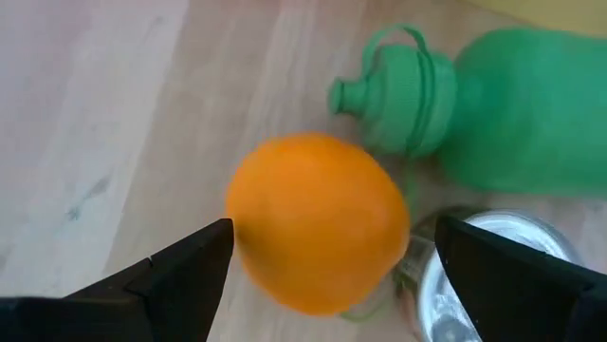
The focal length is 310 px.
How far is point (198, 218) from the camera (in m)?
0.165
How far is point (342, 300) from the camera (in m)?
0.110
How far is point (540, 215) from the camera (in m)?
0.186
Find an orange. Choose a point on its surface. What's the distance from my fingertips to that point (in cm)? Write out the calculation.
Where the fingertips would meet: at (334, 228), depth ≈ 11.0 cm
Orange: at (318, 223), depth ≈ 10.6 cm
Forward = object depth - fingertip depth = 10.6 - 11.0 = -0.4 cm
Right of the fingertips ≈ -0.6 cm
Down from the fingertips ≈ -0.2 cm
Straight-line distance = sqrt(forward^2 + right^2 + down^2) = sqrt((-0.4)^2 + (-0.6)^2 + (-0.2)^2) = 0.7 cm
